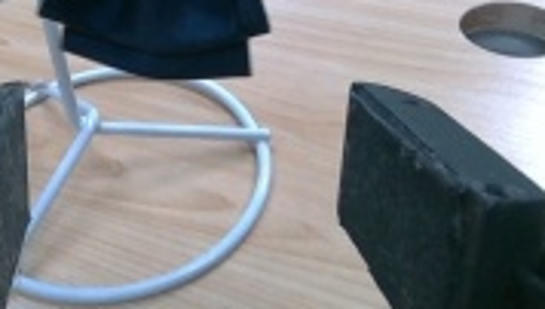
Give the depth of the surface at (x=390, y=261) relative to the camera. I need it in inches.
approximately 3.7 in
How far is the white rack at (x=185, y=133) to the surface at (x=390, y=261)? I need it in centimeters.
approximately 18.9 cm
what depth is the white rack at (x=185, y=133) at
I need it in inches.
approximately 10.8 in
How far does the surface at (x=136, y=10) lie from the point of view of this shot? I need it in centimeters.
approximately 13.7 cm
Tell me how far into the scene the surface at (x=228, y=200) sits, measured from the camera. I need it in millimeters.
approximately 271 mm
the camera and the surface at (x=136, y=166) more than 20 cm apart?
yes
